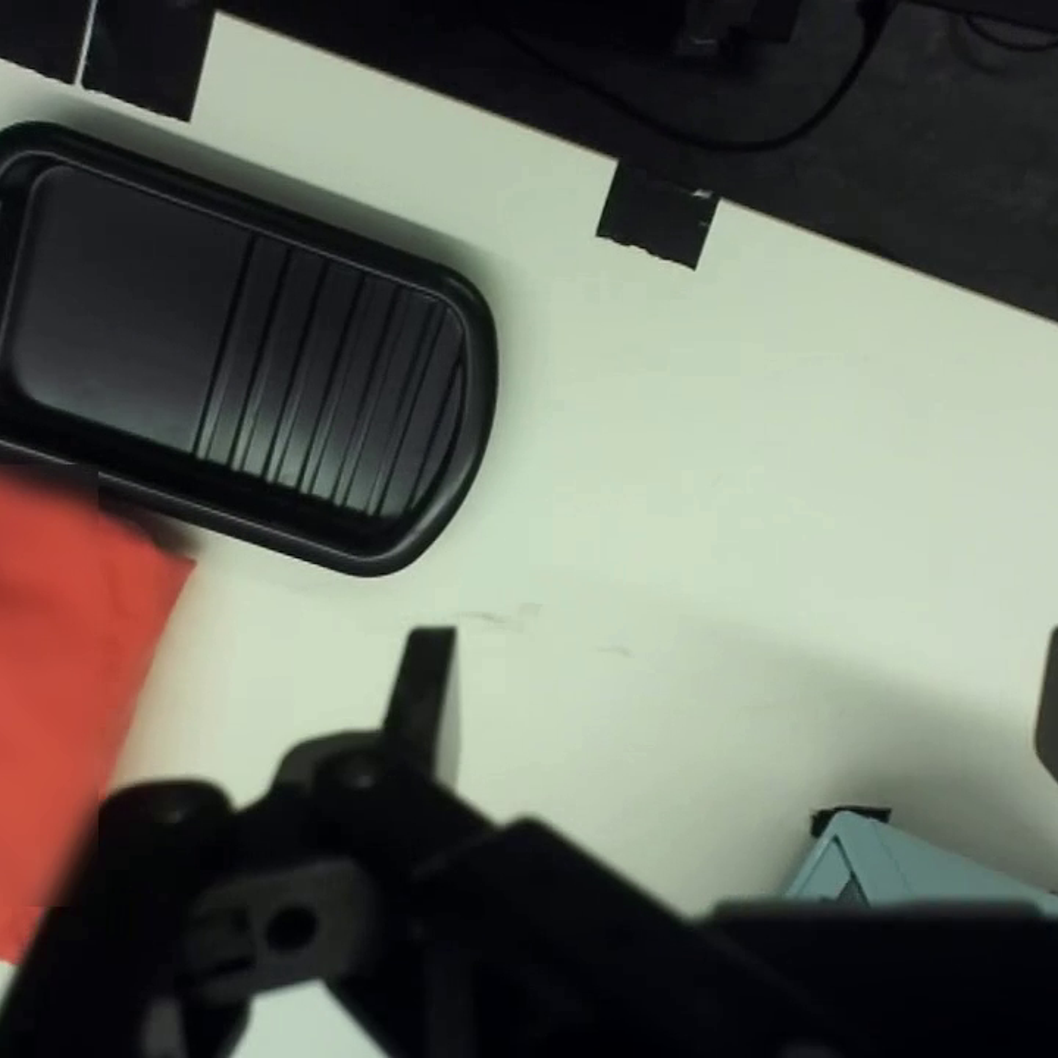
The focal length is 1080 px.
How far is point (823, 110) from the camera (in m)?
1.22
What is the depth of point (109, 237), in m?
0.49
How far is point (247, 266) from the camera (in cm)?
49.3
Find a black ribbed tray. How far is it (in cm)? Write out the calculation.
Location: (193, 343)
Endpoints: (154, 508), (257, 200)
Size in pixels = √((257 - 154)² + (508 - 200)²) = 325 px
Physical size ≈ 15.0 cm
Distance from the camera = focal length × physical size / size in pixels = 1080 × 15.0 / 325 = 49.8 cm
